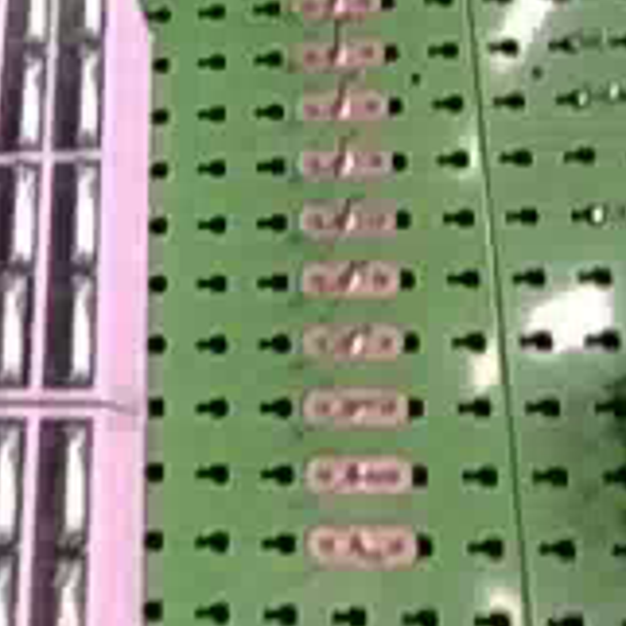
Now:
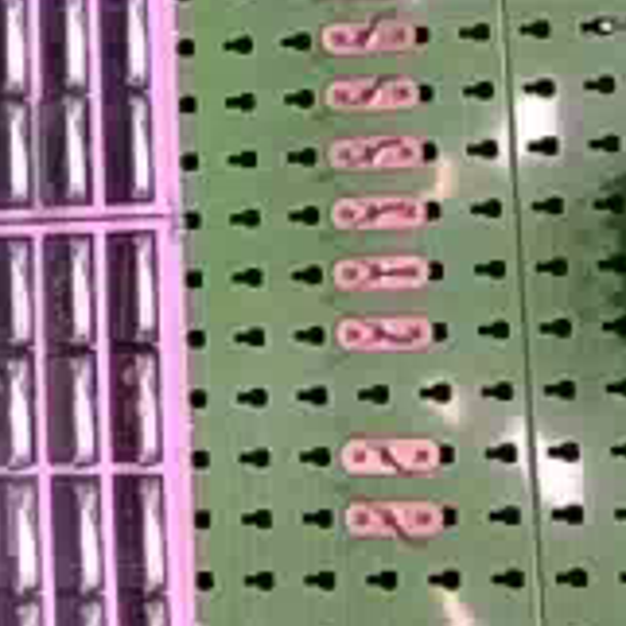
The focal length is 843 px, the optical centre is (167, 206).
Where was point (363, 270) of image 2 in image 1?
[338, 471]
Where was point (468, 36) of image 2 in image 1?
[452, 222]
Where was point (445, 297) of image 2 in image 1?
[430, 507]
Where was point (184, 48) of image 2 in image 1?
[157, 226]
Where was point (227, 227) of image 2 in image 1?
[192, 417]
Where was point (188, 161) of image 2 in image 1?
[155, 344]
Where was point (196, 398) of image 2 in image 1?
[149, 611]
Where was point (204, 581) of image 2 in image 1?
out of view
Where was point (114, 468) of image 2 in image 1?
out of view
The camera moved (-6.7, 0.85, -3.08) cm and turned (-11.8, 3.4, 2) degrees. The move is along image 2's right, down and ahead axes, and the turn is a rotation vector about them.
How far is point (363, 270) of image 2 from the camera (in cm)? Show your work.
Same point in image 1: (338, 471)
Lens distortion: small
Corrected for the turn = (338, 471) rotated by (11.8, -3.4, -2) degrees = (286, 283)
Parallax in x = 286 - 363 = -77 px
Pixels from centre = 286 - 167 = 119 px
Depth = (focal length * move right - pixels from centre * move ahead) / parallax = (843 * (-6.7) - 119 * (-3.08)) / (-77) = (-5648.1 - (-366.52)) / (-77) = -5281.58 / (-77) = 68.6 cm
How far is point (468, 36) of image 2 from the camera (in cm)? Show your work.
Same point in image 1: (452, 222)
Lens distortion: small
Corrected for the turn = (452, 222) rotated by (11.8, -3.4, -2) degrees = (399, 39)
Parallax in x = 399 - 468 = -69 px
Pixels from centre = 399 - 167 = 232 px
Depth = (focal length * move right - pixels from centre * move ahead) / parallax = (843 * (-6.7) - 232 * (-3.08)) / (-69) = (-5648.1 - (-714.56)) / (-69) = -4933.54 / (-69) = 71.5 cm
